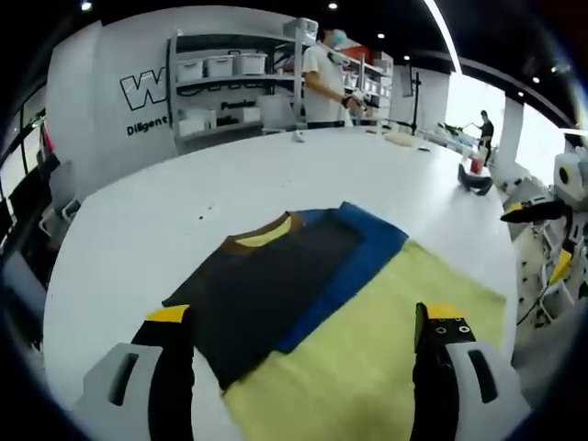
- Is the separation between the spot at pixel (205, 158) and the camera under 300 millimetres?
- No
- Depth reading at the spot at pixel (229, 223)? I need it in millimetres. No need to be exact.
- Estimated at 338 millimetres.
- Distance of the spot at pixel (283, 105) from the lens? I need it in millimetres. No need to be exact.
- Roughly 1825 millimetres from the viewpoint.
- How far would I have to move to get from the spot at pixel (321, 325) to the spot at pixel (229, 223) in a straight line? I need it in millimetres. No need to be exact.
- Straight line: 237 millimetres.
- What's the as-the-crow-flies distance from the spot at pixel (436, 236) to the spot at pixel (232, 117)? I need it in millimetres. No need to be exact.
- 2728 millimetres or so.
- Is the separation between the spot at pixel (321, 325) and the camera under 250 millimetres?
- Yes
